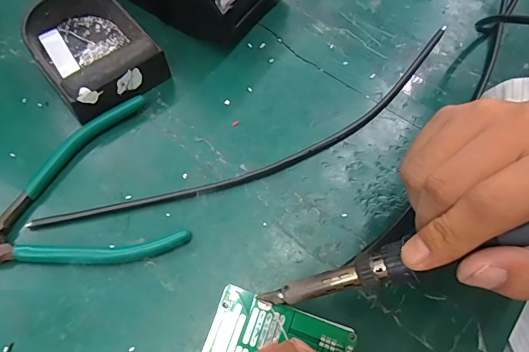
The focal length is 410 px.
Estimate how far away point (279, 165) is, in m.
0.294
